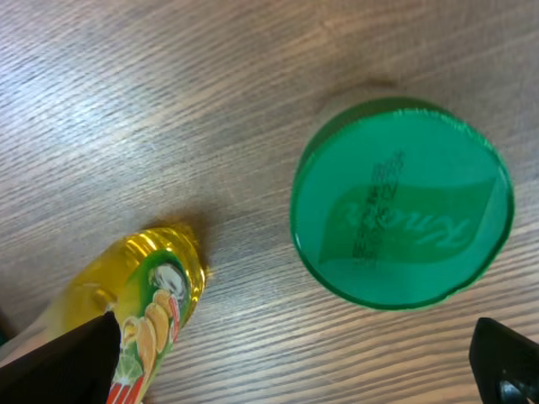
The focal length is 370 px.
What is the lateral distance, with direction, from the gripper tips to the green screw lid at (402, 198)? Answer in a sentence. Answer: To line the gripper up with the green screw lid at (402, 198), it needs to move 32 mm to the right.
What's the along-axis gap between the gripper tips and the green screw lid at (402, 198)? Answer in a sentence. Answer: Along the tool axis, the green screw lid at (402, 198) sits beyond the tool tip by 26 mm.
